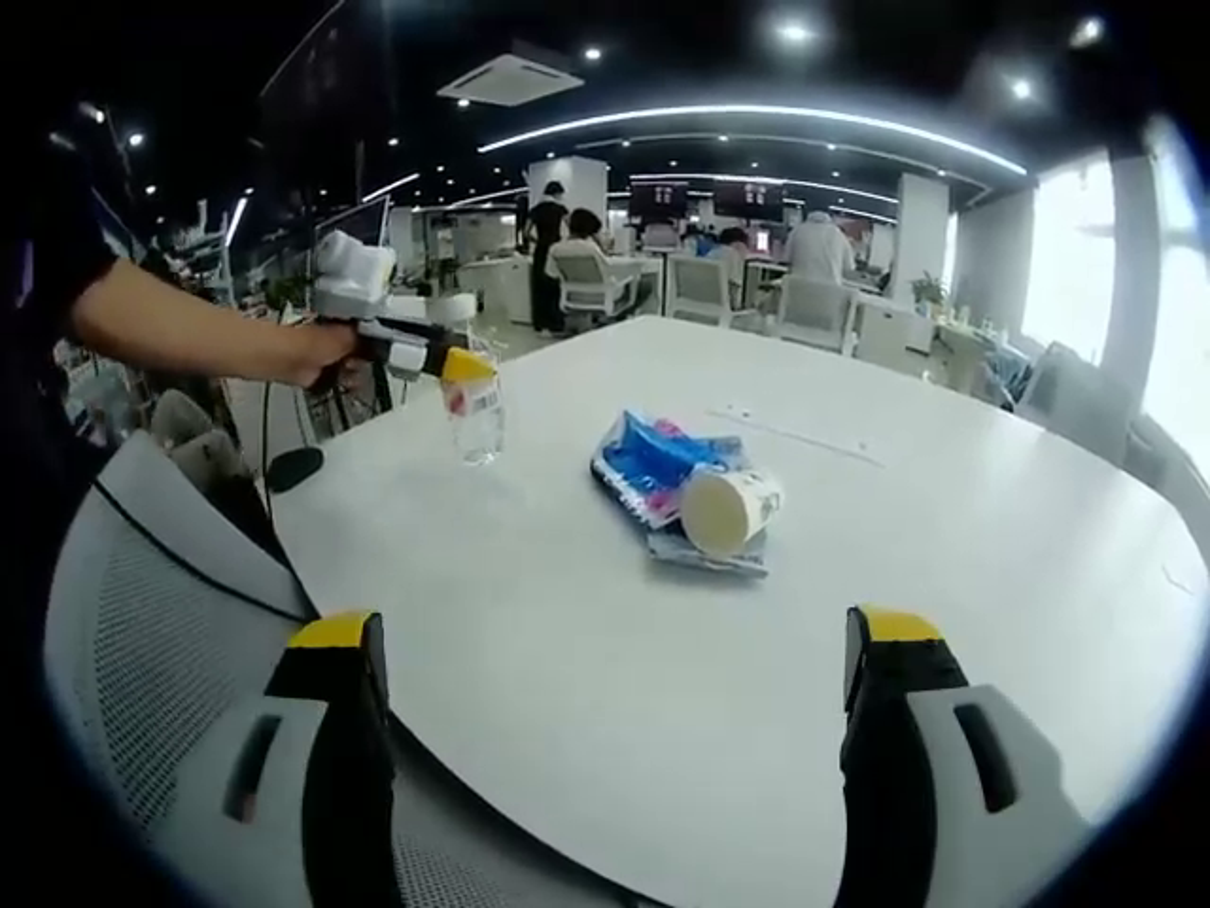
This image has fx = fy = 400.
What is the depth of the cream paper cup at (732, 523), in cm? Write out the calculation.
Physical size ≈ 6.9 cm
Endpoints: (732, 471), (732, 555)
Size in the image = 555 − 471 = 84 px
Depth = focal length × physical size / size in the image = 400 × 6.9 / 84 = 32.9 cm
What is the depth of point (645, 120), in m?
3.850
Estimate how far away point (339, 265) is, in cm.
25.0
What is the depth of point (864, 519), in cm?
38.7
